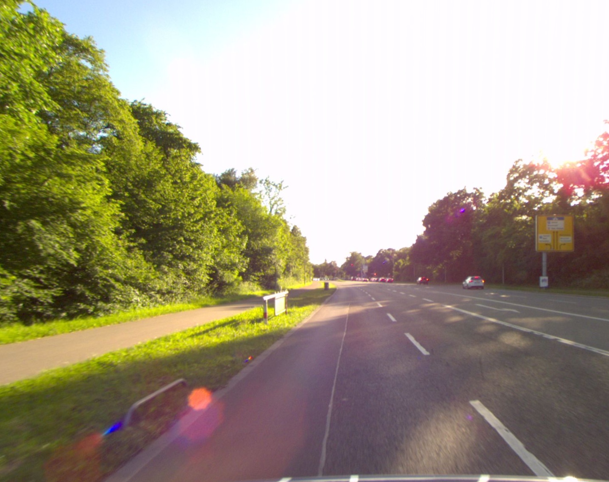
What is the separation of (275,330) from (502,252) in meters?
41.4

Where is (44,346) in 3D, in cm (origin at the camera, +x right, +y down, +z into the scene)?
(-603, 255, 979)

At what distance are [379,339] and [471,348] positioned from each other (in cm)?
260

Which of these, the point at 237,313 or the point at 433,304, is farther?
the point at 433,304

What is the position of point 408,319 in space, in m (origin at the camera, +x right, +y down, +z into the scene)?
(4.04, 3.03, 14.23)

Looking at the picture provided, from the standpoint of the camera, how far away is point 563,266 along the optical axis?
34340 millimetres

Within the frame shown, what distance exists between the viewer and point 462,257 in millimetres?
71421

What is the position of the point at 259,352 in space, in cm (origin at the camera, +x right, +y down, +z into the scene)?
(-95, 251, 861)

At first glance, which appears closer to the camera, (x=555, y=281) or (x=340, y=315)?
(x=340, y=315)

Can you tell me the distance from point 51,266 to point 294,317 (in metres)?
8.07

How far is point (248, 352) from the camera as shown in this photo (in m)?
8.58

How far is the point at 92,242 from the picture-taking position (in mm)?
14077

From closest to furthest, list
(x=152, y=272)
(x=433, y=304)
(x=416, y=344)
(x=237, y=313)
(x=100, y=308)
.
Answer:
(x=416, y=344) → (x=100, y=308) → (x=152, y=272) → (x=237, y=313) → (x=433, y=304)

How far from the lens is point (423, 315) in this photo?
50.8 feet

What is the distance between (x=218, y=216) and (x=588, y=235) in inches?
1215

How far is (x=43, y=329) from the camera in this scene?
38.6ft

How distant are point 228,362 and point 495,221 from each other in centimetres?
5252

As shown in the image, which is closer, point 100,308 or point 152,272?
point 100,308

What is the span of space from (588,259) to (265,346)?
34.4 meters

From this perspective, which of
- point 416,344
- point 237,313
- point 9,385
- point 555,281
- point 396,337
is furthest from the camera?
point 555,281

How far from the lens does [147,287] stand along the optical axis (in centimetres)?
1734

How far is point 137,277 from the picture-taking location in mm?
14917

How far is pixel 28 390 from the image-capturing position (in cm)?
596
